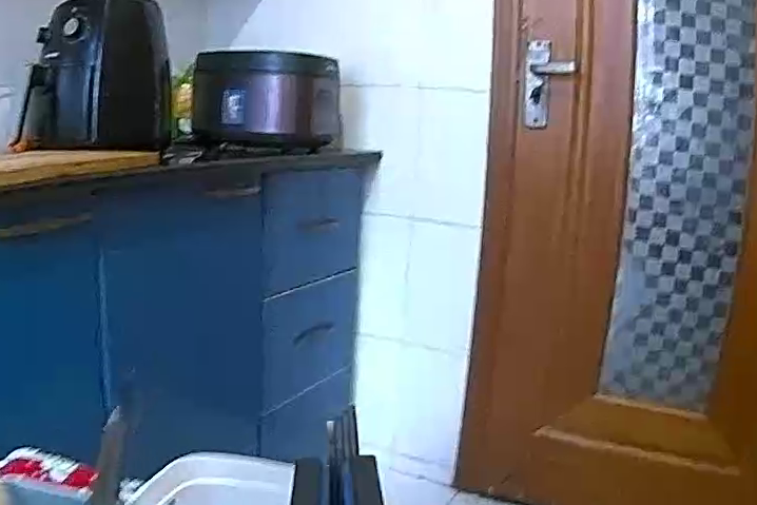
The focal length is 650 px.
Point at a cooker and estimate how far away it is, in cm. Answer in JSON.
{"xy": [263, 96], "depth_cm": 122.5}
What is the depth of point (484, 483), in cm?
149.8
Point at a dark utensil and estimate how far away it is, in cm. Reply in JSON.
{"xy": [112, 477], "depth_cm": 27.0}
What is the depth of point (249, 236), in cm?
114.5
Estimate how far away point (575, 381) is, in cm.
132.4
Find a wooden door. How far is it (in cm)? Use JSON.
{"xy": [685, 128], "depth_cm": 109.7}
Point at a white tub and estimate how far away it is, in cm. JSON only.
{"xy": [211, 480], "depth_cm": 42.7}
